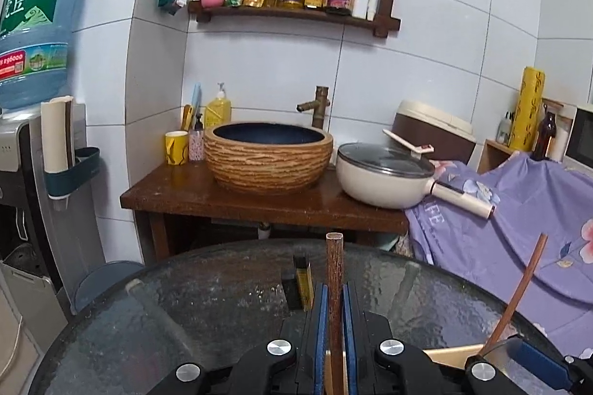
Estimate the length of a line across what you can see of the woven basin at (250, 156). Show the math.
True span ≈ 34.0 cm
Edges: (205, 155), (329, 160)
Apparent span = sqrt((329 - 205)^2 + (160 - 155)^2) = 124 px
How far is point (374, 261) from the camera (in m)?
0.57
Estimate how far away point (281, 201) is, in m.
0.76
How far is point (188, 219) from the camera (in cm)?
92.2
